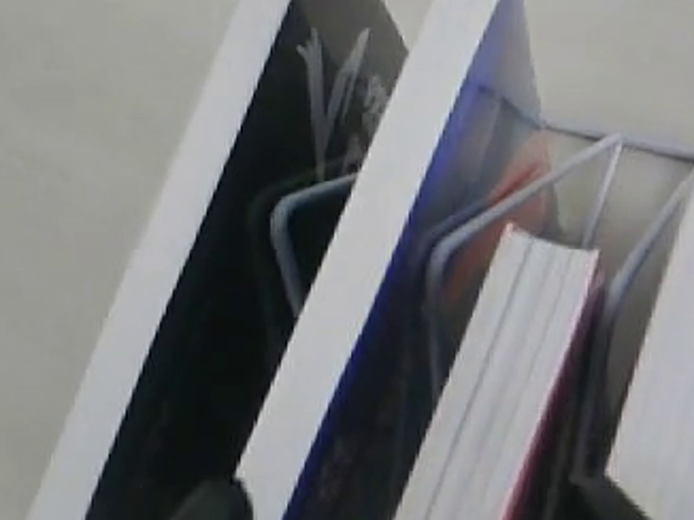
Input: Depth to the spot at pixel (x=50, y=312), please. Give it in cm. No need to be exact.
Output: 45 centimetres.
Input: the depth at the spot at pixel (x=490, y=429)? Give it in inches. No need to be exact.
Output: 7 inches.
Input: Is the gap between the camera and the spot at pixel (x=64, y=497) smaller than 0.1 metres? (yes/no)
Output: No.
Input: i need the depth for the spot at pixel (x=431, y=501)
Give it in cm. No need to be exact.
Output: 17 centimetres.
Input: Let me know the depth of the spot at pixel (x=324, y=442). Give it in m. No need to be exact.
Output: 0.18 metres.
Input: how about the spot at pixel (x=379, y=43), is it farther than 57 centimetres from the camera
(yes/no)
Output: No.
